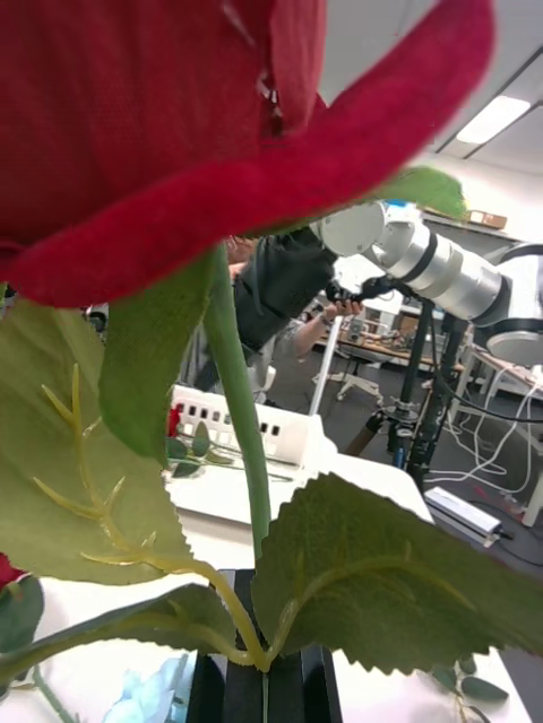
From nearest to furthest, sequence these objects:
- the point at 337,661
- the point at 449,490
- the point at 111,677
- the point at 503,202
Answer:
1. the point at 111,677
2. the point at 337,661
3. the point at 449,490
4. the point at 503,202

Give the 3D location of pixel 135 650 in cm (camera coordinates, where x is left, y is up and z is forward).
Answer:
(13.7, -29.6, 44.9)

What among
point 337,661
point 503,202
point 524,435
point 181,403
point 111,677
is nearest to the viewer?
point 111,677

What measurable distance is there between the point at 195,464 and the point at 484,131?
15.248 ft

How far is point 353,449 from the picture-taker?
4.452ft

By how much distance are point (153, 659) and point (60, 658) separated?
8.8 centimetres

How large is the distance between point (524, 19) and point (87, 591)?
362.6 cm

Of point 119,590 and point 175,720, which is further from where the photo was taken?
point 119,590

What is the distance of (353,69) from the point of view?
145.44 inches

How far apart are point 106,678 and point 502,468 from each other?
3425 millimetres

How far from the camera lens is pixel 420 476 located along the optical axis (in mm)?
1163

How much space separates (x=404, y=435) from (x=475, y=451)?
8.621 ft

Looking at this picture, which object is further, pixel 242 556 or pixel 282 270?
pixel 242 556

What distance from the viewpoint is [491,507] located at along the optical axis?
2.610 meters

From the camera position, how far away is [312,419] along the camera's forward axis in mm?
889

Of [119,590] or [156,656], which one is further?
[119,590]

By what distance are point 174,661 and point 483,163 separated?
5377 mm

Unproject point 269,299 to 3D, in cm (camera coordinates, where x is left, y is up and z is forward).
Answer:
(-0.1, 6.7, 48.0)

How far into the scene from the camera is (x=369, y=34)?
10.328 feet

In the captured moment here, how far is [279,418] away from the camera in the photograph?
2.936 ft

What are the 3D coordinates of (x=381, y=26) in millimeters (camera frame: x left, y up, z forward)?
(-778, 2321, 3027)

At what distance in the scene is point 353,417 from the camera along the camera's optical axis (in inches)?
136.43

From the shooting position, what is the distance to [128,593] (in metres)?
0.514
